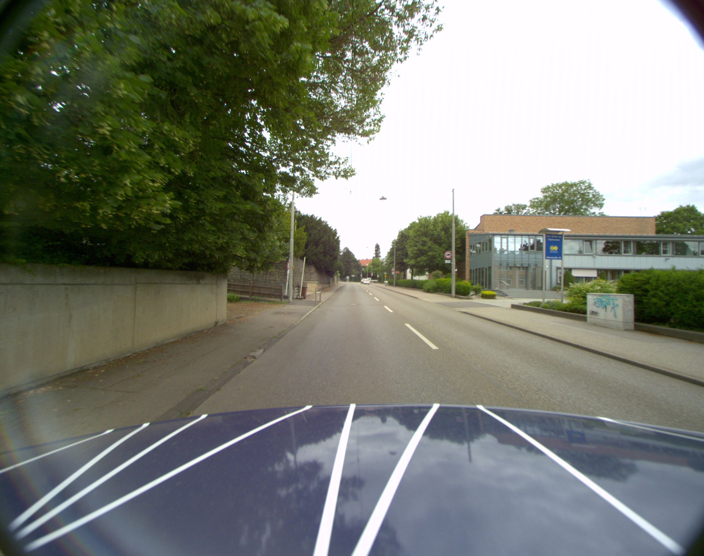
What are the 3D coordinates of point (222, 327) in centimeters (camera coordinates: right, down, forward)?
(-397, 141, 749)

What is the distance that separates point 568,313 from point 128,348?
13725 mm

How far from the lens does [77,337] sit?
11.6 ft

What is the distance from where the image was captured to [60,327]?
132 inches

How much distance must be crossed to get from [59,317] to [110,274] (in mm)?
1513

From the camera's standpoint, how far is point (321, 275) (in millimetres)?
31654

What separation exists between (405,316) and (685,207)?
56.9 metres

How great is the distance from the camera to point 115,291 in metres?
4.10

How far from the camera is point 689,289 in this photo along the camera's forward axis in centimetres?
629

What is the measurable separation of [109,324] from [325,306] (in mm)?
11305

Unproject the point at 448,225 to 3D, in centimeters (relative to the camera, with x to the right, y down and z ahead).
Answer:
(1279, -749, 3336)

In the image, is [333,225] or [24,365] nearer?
[24,365]

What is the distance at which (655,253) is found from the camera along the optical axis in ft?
92.2

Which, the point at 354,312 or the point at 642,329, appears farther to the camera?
the point at 354,312

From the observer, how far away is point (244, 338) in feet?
21.7

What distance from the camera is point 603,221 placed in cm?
2986

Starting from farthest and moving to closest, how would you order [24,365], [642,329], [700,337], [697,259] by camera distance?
[697,259]
[642,329]
[700,337]
[24,365]

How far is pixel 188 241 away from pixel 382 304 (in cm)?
1213

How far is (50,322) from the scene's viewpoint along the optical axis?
127 inches

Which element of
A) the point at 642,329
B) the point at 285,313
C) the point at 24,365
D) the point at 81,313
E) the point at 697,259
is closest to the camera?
the point at 24,365

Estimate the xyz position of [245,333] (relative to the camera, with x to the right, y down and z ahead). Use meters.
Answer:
(-3.21, 1.56, 7.33)

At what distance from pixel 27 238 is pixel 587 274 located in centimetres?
3480

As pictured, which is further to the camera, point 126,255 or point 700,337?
point 700,337
